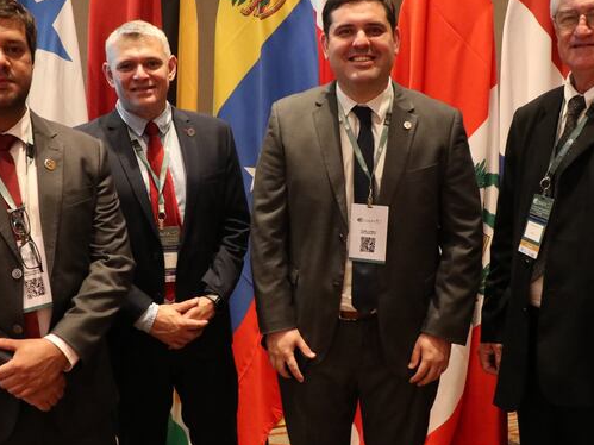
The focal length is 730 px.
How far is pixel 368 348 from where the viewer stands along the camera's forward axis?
201 centimetres

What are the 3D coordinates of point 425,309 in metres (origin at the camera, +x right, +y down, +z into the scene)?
(0.35, 0.24, 2.03)

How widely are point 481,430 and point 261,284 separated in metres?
1.76

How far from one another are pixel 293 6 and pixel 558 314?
1762 millimetres

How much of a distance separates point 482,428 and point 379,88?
189 centimetres

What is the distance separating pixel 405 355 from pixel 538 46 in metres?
1.69

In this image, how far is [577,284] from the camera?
1.81m

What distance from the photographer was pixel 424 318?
2.02 metres

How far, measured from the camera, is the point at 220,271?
2.25 meters

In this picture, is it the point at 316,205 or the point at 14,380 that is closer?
the point at 14,380

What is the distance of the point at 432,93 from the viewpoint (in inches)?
126

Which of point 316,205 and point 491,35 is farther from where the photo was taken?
point 491,35

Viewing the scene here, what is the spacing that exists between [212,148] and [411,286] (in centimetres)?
78

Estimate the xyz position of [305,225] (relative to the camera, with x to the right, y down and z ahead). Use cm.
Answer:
(2, 1, 201)

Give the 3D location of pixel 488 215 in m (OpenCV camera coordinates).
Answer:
(0.82, -0.03, 3.19)

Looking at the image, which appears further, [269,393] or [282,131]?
[269,393]

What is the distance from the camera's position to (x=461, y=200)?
2.02m

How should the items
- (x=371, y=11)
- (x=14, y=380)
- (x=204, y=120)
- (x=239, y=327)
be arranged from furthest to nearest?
(x=239, y=327) > (x=204, y=120) > (x=371, y=11) > (x=14, y=380)

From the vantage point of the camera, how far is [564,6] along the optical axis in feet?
6.12

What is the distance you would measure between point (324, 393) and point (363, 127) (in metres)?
0.75

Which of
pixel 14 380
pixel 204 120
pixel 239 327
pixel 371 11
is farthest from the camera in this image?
pixel 239 327

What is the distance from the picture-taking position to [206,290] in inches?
87.8

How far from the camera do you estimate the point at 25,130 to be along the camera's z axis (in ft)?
5.92
